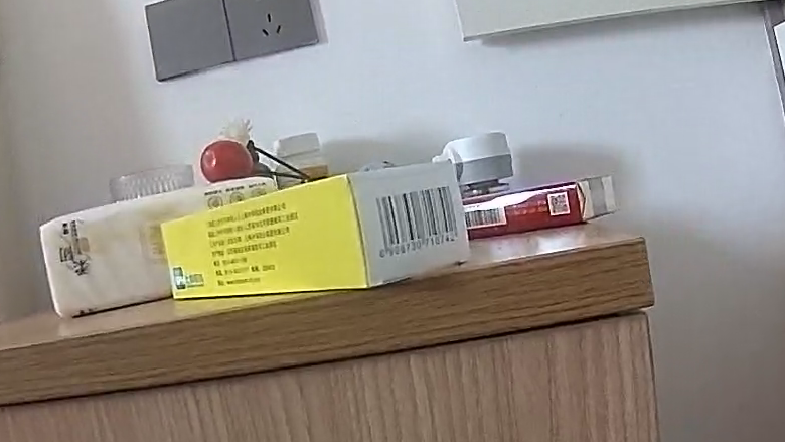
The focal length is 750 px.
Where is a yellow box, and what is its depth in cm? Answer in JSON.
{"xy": [286, 238], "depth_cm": 28.5}
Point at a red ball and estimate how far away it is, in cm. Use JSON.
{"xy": [222, 158], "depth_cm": 45.5}
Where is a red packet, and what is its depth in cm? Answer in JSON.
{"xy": [533, 204], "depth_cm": 37.8}
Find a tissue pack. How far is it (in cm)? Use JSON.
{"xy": [106, 265], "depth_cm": 39.7}
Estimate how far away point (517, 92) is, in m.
0.688
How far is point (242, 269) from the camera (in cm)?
31.7
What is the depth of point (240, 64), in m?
0.728
